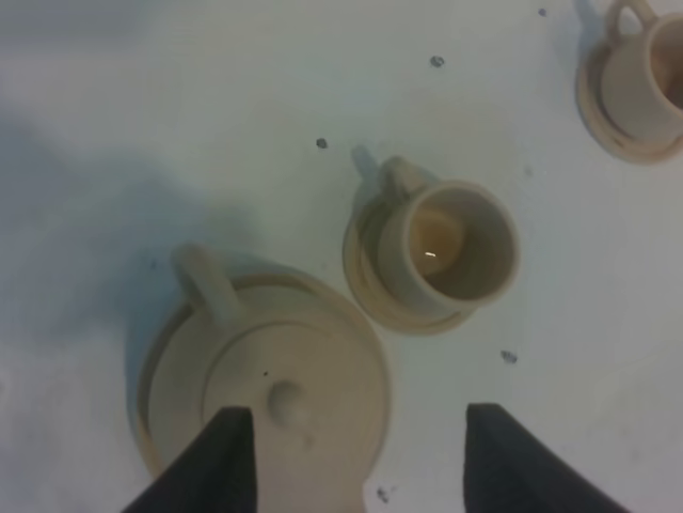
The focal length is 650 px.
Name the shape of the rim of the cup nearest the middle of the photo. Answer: Round
How far does the teapot at (x=279, y=397) sit from the spot at pixel (x=32, y=182)? Measure in cm. A rough figure will do. Answer: Roughly 15 centimeters in a straight line.
How far does the spot at pixel (x=224, y=294) sit from the spot at pixel (x=332, y=446)? Measure in cm. A rough figure will do. Answer: Best guess: 6 centimeters.
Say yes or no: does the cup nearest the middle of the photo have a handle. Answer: Yes
depth from camera for the teapot at (x=279, y=397)
Measure in cm. A rough figure will do. Answer: About 22 centimeters.
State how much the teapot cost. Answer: Can't tell from the photo
What's the camera's distance to the spot at pixel (x=398, y=454)? Measure in cm. A rough figure will do. Answer: That's 30 centimeters.
